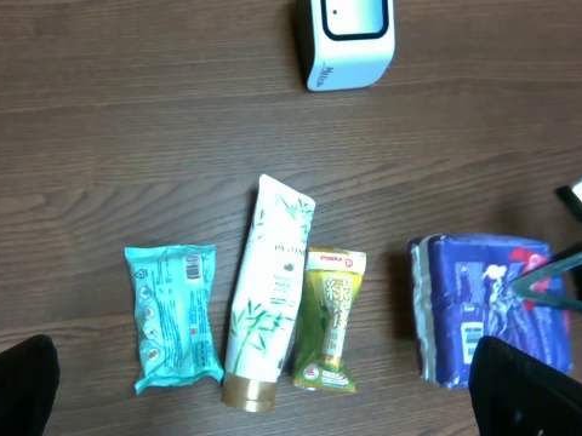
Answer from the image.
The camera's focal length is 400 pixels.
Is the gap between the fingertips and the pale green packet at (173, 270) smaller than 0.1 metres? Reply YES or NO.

NO

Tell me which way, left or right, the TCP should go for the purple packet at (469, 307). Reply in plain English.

To center on the purple packet at (469, 307), the arm must translate right.

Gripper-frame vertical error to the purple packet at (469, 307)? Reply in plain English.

The up/down move of the end effector in its own frame that lines it up with the purple packet at (469, 307) is 0.142 metres down.

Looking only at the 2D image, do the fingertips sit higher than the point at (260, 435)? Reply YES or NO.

YES.

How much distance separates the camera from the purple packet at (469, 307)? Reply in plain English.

The z-distance from the camera to the purple packet at (469, 307) is 0.333 metres.

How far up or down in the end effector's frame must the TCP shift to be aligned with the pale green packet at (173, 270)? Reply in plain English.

The up/down move of the end effector in its own frame that lines it up with the pale green packet at (173, 270) is 0.132 metres down.

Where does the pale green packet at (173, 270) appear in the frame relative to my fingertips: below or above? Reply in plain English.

In the frame, the pale green packet at (173, 270) is above the fingertips.

